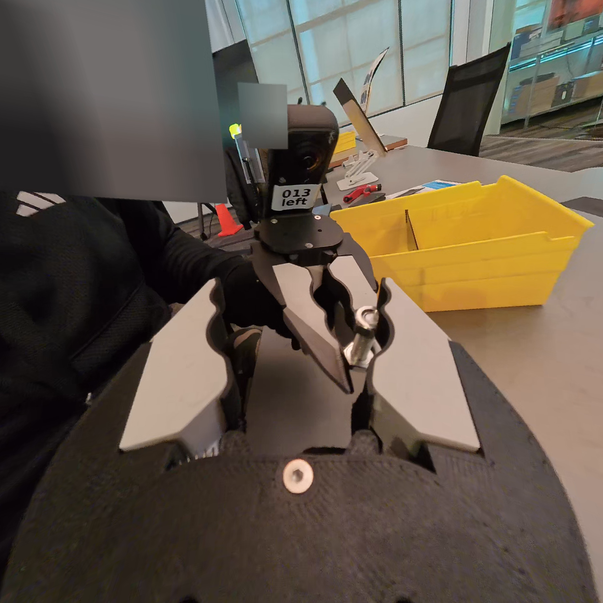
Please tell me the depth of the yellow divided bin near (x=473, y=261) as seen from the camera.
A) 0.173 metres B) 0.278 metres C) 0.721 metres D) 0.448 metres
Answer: B
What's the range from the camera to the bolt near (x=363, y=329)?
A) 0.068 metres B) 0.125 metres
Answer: B
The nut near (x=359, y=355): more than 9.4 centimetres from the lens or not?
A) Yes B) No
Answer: A
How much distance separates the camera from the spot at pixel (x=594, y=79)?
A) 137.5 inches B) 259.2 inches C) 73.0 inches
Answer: A
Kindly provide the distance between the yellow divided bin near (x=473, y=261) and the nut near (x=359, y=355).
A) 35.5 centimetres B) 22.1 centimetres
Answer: B
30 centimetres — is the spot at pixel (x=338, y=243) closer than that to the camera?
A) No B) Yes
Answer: B
